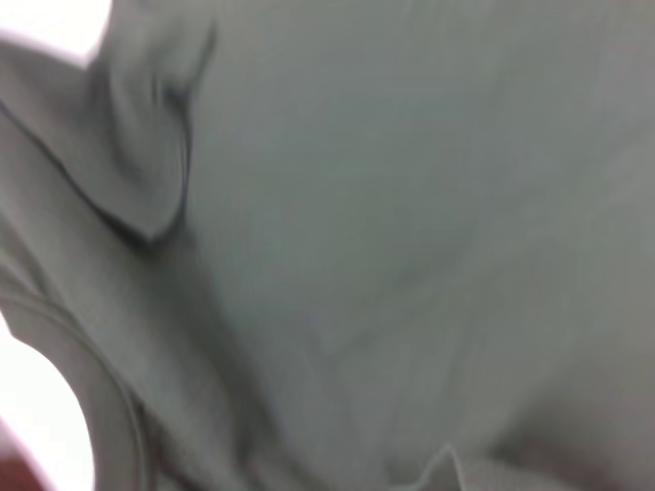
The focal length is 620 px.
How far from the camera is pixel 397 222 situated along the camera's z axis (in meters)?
0.315

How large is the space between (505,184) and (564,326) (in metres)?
0.072

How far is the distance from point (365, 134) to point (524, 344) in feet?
0.455

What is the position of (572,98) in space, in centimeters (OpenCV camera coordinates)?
(11.1, -6.9, 29.0)

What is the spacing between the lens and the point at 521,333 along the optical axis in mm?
275

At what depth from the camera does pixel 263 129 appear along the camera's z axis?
37.3 centimetres

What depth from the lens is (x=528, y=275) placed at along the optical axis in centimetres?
28.0

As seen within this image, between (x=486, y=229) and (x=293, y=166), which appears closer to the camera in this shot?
(x=486, y=229)

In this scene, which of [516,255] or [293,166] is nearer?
[516,255]

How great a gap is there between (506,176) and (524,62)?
2.31 inches

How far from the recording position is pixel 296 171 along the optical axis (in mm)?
352

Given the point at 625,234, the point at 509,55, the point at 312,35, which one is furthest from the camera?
the point at 312,35

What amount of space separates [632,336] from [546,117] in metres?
0.107

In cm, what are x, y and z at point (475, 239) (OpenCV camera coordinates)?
(6.8, -0.3, 29.6)

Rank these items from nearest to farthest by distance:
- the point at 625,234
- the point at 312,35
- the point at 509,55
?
1. the point at 625,234
2. the point at 509,55
3. the point at 312,35

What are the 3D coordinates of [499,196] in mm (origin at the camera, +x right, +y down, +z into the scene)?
(79, -24, 294)

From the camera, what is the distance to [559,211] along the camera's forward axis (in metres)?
0.280

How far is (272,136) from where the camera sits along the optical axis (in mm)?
368

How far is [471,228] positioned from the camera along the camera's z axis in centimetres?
29.8

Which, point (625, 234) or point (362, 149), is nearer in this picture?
point (625, 234)

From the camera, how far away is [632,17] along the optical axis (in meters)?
0.285

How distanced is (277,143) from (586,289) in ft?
0.621

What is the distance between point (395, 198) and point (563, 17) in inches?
4.64
